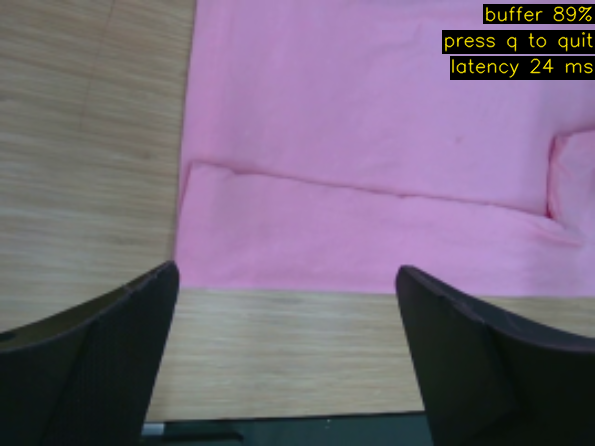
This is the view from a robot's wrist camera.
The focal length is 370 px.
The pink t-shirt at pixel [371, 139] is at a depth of 0.337 m.
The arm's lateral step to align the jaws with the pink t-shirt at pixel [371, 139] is 0.073 m to the right.
